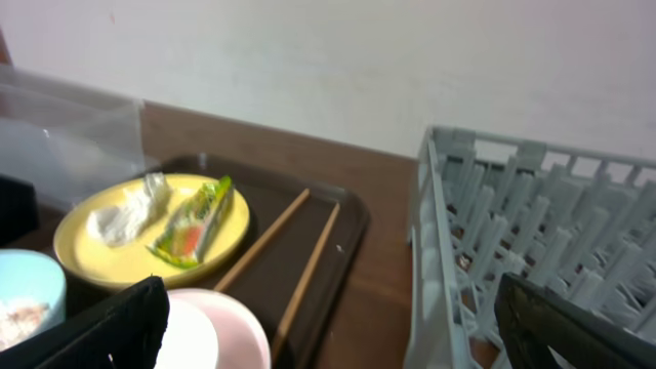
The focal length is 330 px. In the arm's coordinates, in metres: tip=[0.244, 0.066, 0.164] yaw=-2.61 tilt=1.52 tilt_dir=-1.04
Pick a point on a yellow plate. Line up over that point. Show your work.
Yellow plate: pixel (113, 267)
Spot straight below the gripper: below the picture
Error right in the picture ≈ -0.192 m
Error up in the picture ≈ 0.169 m
Picture right, in the arm's axes = (cos(yaw), sin(yaw)) = (cos(-2.61), sin(-2.61)) = (-0.862, -0.507)
Picture up, in the arm's axes = (-sin(yaw), cos(yaw)) = (0.507, -0.862)
Move = error right * picture right + error up * picture up = -0.192 * (-0.862, -0.507) + 0.169 * (0.507, -0.862) = (0.251, -0.048) m
Target = tip + move = (0.244, 0.066) + (0.251, -0.048) = (0.495, 0.018) m
Length of the move = sqrt(0.251^2 + (-0.048)^2) = 0.256 m
Lined up before the move (within 0.02 m)? 0.256 >= 0.02, so no
